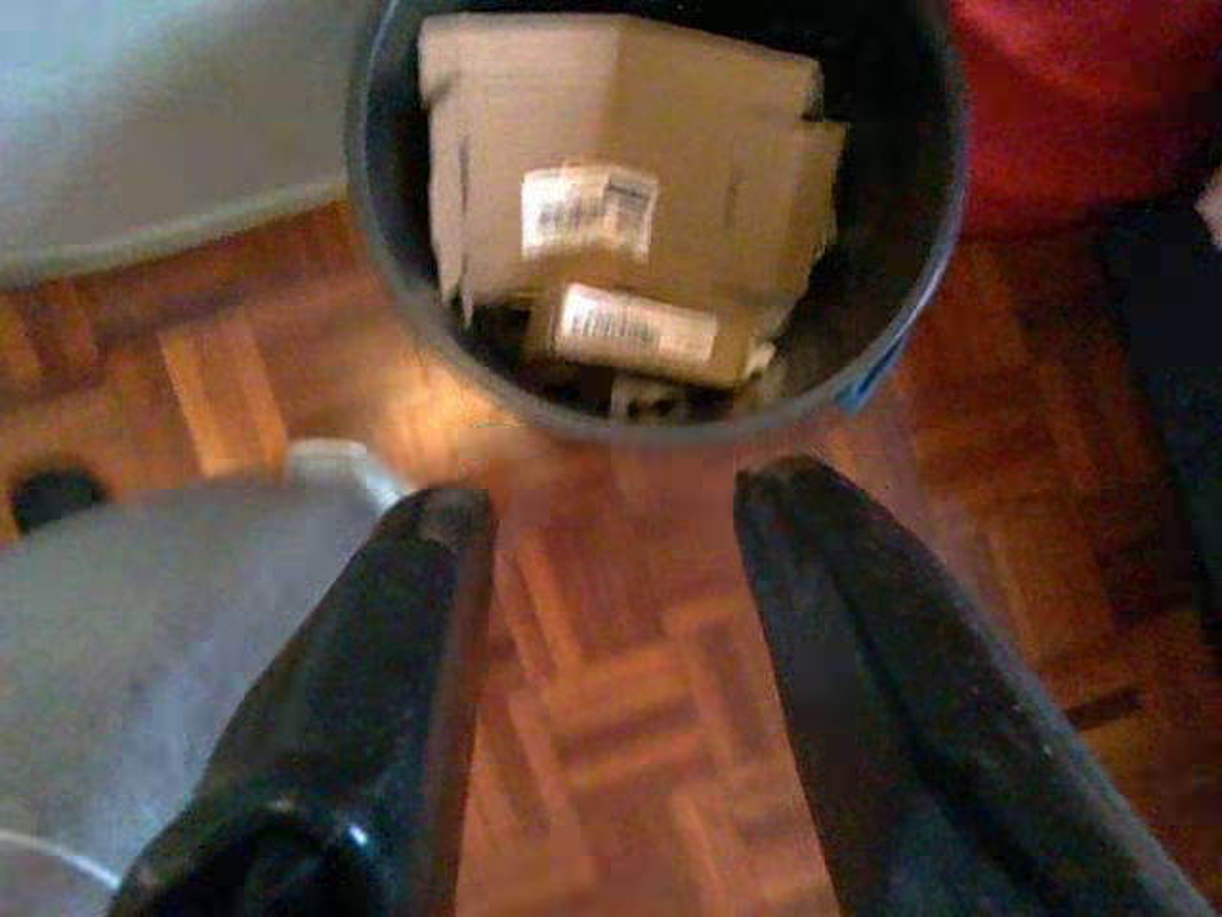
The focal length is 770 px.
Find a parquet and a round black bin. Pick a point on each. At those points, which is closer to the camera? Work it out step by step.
Parquet: pixel (634, 782), depth ≈ 66.3 cm
Round black bin: pixel (884, 52), depth ≈ 38.1 cm
Compare the depths: 38.1 < 66.3
Closer: round black bin
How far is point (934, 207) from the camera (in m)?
0.37
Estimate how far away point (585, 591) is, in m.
0.66
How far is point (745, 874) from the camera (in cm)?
66.7
